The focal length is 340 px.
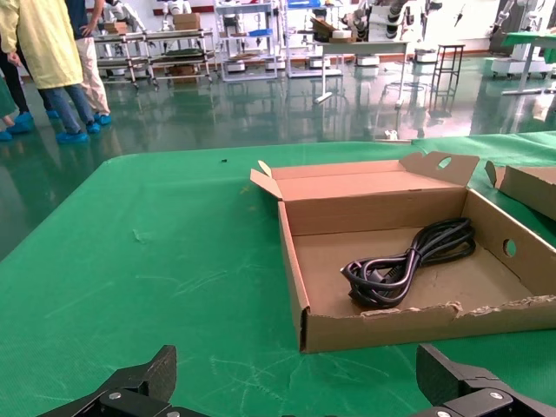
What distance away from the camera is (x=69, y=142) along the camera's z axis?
9.323 ft

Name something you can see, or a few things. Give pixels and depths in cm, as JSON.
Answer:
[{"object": "shallow box", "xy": [300, 287], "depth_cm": 28.2}]

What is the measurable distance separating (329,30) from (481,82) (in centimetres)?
239.2

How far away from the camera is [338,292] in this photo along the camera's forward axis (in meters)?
0.354

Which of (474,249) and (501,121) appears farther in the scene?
(501,121)

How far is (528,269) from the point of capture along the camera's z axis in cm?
34.3

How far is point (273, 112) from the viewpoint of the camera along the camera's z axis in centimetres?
333.2

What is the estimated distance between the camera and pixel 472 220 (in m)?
0.431

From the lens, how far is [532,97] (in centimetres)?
344.3

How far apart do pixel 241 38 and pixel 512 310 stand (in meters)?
4.830

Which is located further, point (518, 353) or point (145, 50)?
point (145, 50)

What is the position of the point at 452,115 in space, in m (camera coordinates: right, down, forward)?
(1.578, -0.812, 3.024)

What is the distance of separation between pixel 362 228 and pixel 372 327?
194 millimetres

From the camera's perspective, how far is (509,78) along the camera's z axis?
13.674 feet

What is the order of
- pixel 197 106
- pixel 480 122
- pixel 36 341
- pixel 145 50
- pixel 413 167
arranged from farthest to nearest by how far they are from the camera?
pixel 145 50
pixel 197 106
pixel 480 122
pixel 413 167
pixel 36 341

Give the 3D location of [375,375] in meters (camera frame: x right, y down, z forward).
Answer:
(0.078, 0.132, 0.264)

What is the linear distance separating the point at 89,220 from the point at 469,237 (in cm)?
53.0

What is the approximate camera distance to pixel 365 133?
8.844 feet
